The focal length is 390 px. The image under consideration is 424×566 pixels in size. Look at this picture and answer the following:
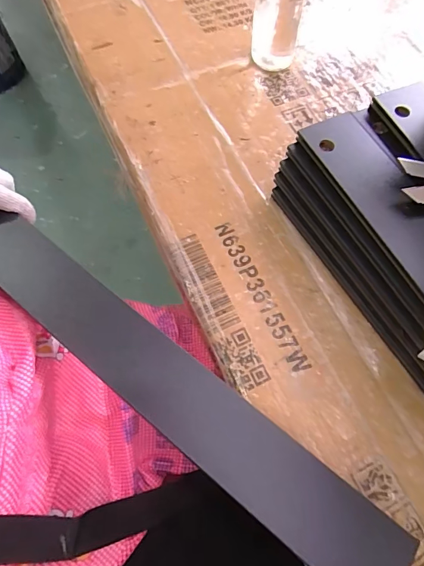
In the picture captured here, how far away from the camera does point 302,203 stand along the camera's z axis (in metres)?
0.387

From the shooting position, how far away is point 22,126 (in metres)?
1.420

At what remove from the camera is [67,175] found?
135.5cm

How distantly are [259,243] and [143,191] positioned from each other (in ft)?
0.452

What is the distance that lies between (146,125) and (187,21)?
0.181 meters

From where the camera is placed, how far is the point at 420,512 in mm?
293

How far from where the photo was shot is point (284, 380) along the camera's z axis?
0.336 metres

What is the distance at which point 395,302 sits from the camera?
327 mm

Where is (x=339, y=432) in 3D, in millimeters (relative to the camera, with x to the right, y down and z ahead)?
(105, 122, 318)

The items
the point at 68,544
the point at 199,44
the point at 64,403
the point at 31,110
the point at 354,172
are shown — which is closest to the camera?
the point at 68,544

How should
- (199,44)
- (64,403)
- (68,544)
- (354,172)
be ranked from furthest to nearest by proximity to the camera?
(199,44) → (64,403) → (354,172) → (68,544)

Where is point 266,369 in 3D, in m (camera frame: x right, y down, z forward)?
(0.048, 0.075, 0.340)

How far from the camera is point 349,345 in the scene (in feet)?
1.137

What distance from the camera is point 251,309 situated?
0.363 metres

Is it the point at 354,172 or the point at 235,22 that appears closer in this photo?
the point at 354,172

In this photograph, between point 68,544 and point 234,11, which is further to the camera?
point 234,11

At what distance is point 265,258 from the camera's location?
0.384 metres

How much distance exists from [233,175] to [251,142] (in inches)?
2.01

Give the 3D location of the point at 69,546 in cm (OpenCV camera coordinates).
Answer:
(-10.8, 20.2, 31.4)

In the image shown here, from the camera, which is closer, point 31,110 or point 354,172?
point 354,172

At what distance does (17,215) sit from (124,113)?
0.171 m

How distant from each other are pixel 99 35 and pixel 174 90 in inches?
5.08

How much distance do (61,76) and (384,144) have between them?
148.9 centimetres
